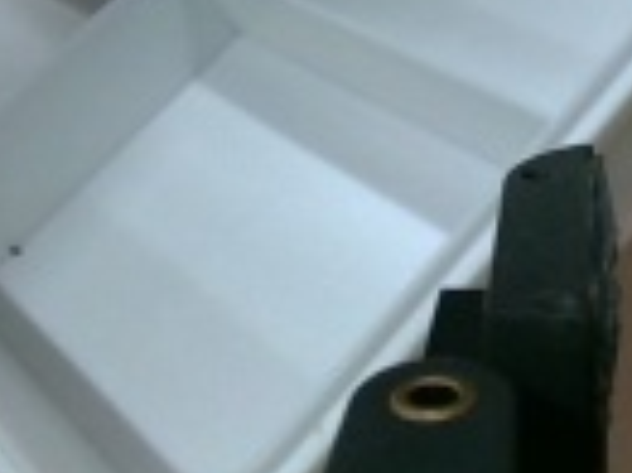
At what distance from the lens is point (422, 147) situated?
0.575 feet

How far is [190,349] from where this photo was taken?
173mm

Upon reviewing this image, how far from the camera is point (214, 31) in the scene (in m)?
0.215

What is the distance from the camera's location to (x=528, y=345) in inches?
2.85

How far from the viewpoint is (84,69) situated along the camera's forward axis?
0.680 ft

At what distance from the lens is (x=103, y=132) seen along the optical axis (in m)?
0.212

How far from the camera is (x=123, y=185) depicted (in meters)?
0.204

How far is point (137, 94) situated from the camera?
212mm

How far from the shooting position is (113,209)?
0.660 ft
